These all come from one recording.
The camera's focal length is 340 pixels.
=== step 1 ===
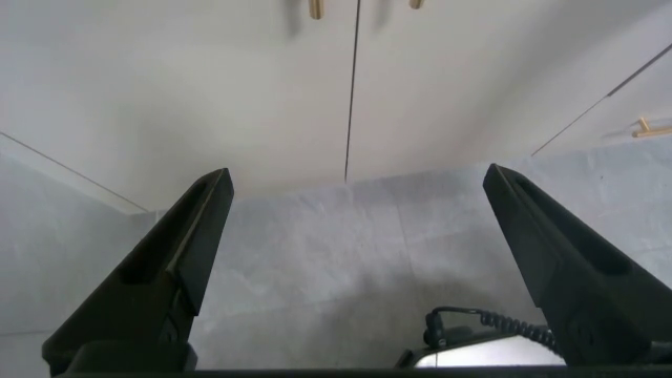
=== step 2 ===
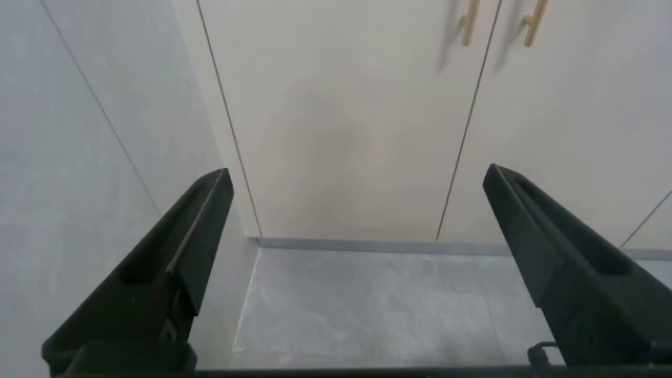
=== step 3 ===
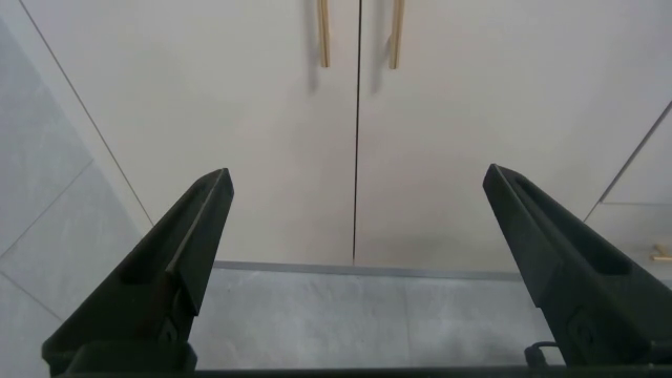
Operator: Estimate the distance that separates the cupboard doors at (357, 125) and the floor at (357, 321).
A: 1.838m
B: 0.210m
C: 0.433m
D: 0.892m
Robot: C: 0.433m
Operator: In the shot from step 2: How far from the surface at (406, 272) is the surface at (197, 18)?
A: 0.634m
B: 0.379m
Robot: A: 0.634m
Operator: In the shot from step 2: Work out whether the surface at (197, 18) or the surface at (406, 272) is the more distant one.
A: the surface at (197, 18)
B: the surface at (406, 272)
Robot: B: the surface at (406, 272)
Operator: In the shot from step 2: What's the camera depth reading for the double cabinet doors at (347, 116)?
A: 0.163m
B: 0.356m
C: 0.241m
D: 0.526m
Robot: D: 0.526m
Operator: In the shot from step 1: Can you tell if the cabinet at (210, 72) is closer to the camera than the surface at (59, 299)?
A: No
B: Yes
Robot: B: Yes
